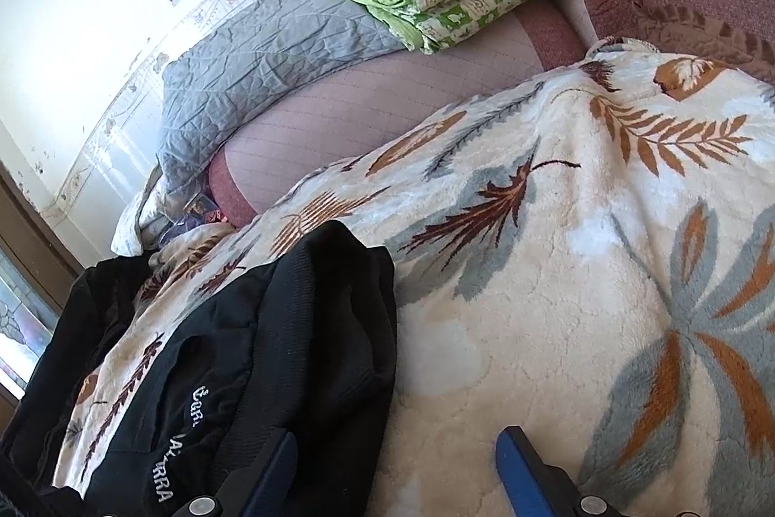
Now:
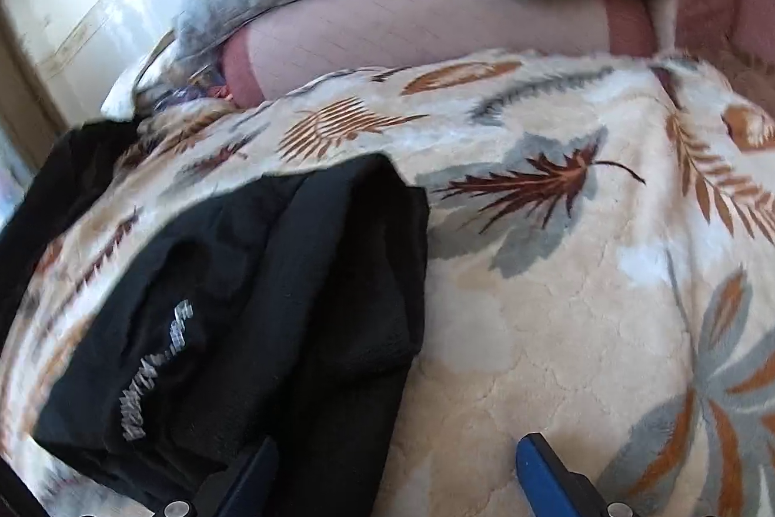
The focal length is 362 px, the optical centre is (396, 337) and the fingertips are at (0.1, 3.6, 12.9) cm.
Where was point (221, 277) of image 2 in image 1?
[227, 359]
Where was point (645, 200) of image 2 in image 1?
[583, 180]
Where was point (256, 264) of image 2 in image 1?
[252, 340]
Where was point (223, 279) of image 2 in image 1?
[228, 360]
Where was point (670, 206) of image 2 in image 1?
[608, 175]
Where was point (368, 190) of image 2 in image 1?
[325, 250]
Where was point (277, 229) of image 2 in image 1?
[263, 306]
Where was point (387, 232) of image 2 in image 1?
[352, 290]
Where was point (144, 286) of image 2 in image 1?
[164, 382]
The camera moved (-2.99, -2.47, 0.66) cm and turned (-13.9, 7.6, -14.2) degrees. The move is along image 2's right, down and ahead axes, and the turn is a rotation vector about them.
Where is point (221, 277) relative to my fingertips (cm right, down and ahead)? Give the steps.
Match in image 1: (227, 359)
Lens distortion: significant, but it mostly cancels in the depth
Without the rotation = (227, 359) rotated by (13.9, -7.6, 14.2) degrees = (169, 216)
Parallax in y = 216 - 277 = -61 px
Pixels from centre = 216 - 337 = -121 px
Depth = (focal length · move down - pixels from centre · move ahead) / parallax = (362 · (-2.47) - (-121) · 0.66) / (-61) = (-894.14 - (-79.86)) / (-61) = -814.28 / (-61) = 13.3 cm
Right of the camera ≈ -7.1 cm
Down from the camera ≈ -2.4 cm
Offset = (right, down, depth) - fingertips = (-7.1, -2.4, 13.3) - (0.1, 3.6, 12.9) = (-7.2, -6.0, 0.4) cm
Is that point where the fingertips would close? no
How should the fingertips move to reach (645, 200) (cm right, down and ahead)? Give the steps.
Match in image 1: (583, 180)
Lens distortion: too large to triangulate
Depth by eye ≈ 14.8 cm
Right of the camera ≈ 13.2 cm
Down from the camera ≈ -7.3 cm
Offset = (right, down, depth) - fingertips = (13.2, -7.3, 14.8) - (0.1, 3.6, 12.9) = (13.1, -10.9, 1.9) cm
Is that point where the fingertips would close? no
